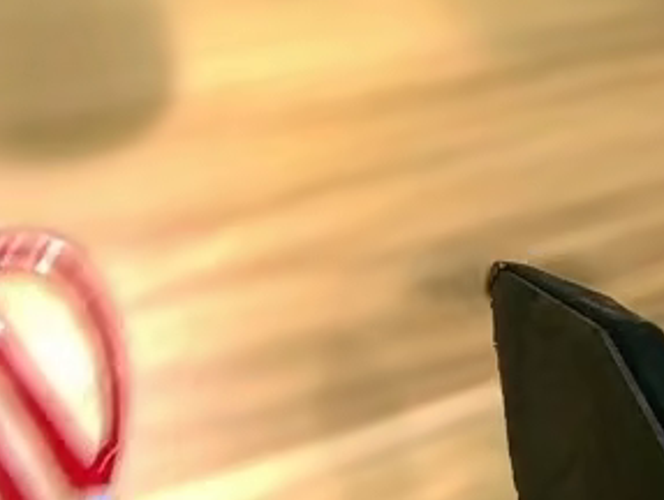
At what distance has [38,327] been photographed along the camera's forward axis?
278 millimetres

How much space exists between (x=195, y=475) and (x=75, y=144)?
11.6 cm

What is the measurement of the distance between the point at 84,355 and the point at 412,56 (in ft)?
0.56

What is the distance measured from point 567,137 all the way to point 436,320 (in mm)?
97

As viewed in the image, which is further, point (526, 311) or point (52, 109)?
point (52, 109)

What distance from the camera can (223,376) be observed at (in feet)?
0.96

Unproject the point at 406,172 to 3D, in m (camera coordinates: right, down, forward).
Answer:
(0.025, -0.028, 0.339)

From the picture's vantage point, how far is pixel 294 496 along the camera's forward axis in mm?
287

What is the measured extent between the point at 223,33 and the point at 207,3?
0.01 meters

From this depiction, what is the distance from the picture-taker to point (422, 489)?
302mm

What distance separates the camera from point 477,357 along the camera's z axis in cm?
32.3

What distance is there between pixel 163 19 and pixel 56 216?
88 mm

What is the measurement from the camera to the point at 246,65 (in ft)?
1.09

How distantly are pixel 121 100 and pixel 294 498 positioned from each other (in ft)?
0.48

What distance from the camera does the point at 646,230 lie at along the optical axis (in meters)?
0.36

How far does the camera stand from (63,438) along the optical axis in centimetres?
27.0

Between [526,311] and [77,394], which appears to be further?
[77,394]

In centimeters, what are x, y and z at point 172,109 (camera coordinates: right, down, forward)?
(-5.7, -4.9, 31.8)

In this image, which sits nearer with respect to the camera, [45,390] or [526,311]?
[526,311]

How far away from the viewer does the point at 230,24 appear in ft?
1.11

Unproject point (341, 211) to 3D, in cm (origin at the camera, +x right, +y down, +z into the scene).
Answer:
(0.2, -1.3, 32.5)
